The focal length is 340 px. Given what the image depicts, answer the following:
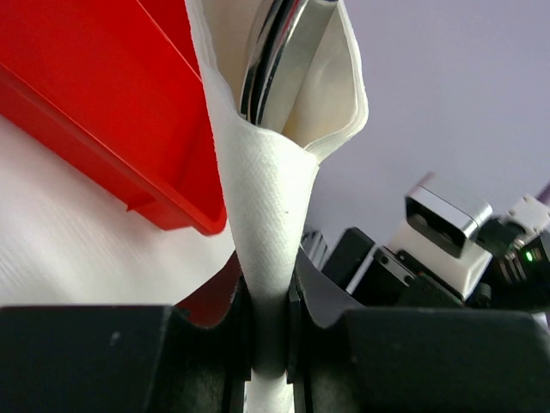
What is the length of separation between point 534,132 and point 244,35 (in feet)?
2.185

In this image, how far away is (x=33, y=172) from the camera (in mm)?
278

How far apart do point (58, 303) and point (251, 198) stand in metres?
0.269

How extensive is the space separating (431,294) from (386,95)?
485 millimetres

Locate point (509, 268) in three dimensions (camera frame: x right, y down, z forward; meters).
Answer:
(0.166, 0.043, 0.238)

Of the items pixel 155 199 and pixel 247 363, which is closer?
pixel 247 363

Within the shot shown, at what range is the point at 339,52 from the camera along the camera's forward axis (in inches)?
3.28

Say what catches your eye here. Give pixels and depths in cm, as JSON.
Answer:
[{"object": "folded napkin", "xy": [267, 199], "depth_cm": 8.0}]

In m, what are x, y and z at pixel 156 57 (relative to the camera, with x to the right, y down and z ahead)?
(-0.156, -0.198, 0.440)

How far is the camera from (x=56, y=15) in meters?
0.328

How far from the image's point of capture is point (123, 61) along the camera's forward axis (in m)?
0.390

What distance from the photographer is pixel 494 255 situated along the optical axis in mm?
236

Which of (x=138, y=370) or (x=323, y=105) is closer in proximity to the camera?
(x=138, y=370)

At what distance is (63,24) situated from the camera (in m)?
0.332

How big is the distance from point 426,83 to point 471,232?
0.482 m

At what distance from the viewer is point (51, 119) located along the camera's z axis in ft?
0.849

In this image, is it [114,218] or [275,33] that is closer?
[275,33]

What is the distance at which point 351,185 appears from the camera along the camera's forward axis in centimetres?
71.7
